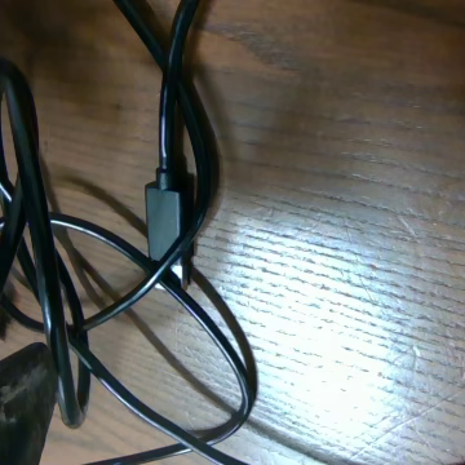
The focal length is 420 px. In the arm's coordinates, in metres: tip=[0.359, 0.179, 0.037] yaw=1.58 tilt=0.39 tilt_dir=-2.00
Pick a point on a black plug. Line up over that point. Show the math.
Black plug: at (165, 213)
Where the gripper would land: (304, 303)
Offset right in the picture: about -0.045 m
Offset up in the picture: about 0.028 m
Picture right, in the arm's axes = (cos(yaw), sin(yaw)) = (cos(1.58), sin(1.58)) = (-0.009, 1.000)
Picture up, in the arm's axes = (-sin(yaw), cos(yaw)) = (-1.000, -0.009)
Move = offset right * picture right + offset up * picture up = -0.045 * (-0.009, 1.000) + 0.028 * (-1.000, -0.009) = (-0.028, -0.045) m
Goal = tip + move = (0.359, 0.179) + (-0.028, -0.045) = (0.331, 0.134) m
Length of the move = sqrt((-0.028)^2 + (-0.045)^2) = 0.053 m
Lined up before the move (within 0.02 m)? 0.053 >= 0.02, so no
